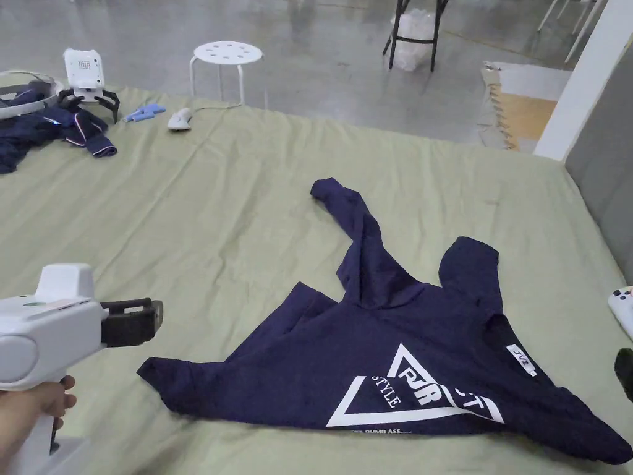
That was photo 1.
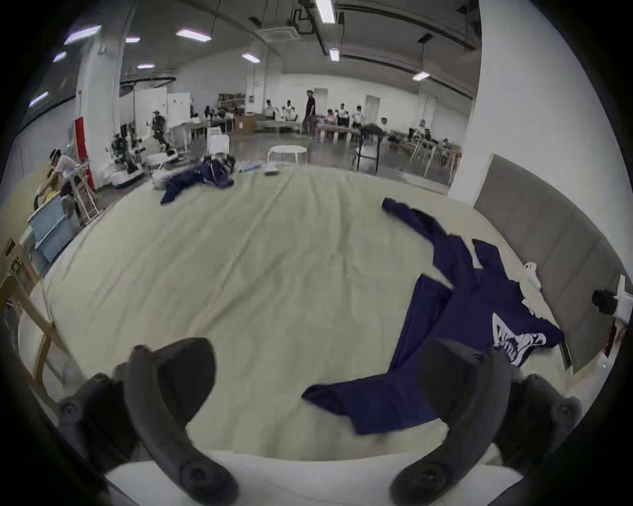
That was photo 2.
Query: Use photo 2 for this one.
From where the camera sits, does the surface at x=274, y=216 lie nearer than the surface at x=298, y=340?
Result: no
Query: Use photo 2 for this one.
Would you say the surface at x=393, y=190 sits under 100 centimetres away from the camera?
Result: yes
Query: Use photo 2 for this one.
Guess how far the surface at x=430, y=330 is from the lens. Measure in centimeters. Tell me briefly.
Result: Somewhere near 27.2 centimetres.
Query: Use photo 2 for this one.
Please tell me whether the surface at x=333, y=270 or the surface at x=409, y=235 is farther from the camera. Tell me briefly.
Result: The surface at x=409, y=235.
